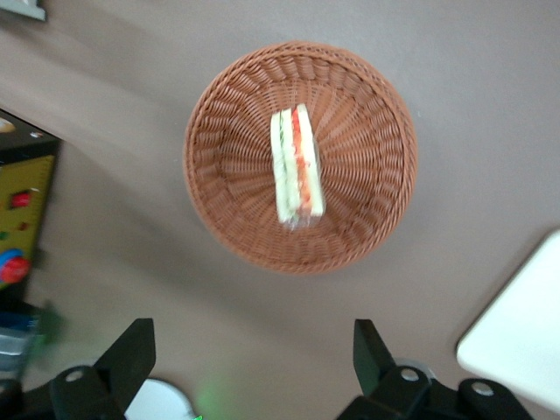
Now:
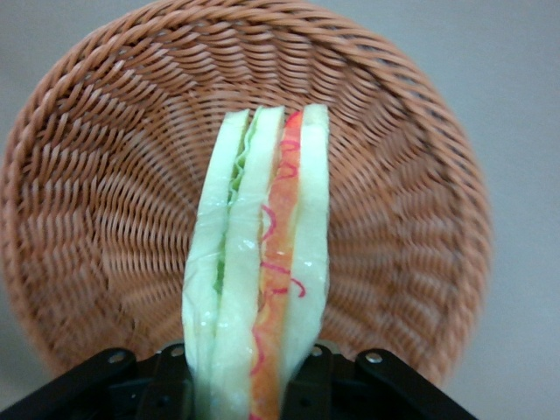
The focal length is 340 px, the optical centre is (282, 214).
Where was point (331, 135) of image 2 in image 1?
[331, 96]
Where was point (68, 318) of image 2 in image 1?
[222, 215]
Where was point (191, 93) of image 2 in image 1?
[257, 91]
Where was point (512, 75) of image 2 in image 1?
[420, 42]
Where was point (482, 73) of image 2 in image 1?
[404, 45]
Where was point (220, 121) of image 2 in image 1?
[274, 102]
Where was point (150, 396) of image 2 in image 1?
on the gripper
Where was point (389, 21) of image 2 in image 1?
[349, 30]
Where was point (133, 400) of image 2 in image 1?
on the gripper
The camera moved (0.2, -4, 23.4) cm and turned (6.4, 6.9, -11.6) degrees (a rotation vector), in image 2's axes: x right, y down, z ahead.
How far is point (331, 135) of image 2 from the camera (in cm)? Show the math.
Same point in image 1: (331, 96)
Lens distortion: small
Without the rotation = (331, 96) rotated by (-6.4, -6.9, 11.6) degrees = (307, 146)
Shift in x = 307 - 331 = -24 px
Pixels from centre = 307 - 282 = 25 px
Depth = (focal length * move right - pixels from centre * move ahead) / shift = (340 * 0.2 - 25 * 23.4) / (-24) = (68 - 585) / (-24) = -517 / (-24) = 21.5 cm
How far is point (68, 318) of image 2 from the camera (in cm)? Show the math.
Same point in image 1: (222, 215)
Lens distortion: small
Without the rotation = (222, 215) rotated by (-6.4, -6.9, 11.6) degrees = (176, 237)
Shift in x = 176 - 68 = 108 px
Pixels from centre = 176 - 282 = -106 px
Depth = (focal length * move right - pixels from centre * move ahead) / shift = (340 * 0.2 - (-106) * 23.4) / 108 = (68 - (-2480.4)) / 108 = 2548.4 / 108 = 23.6 cm
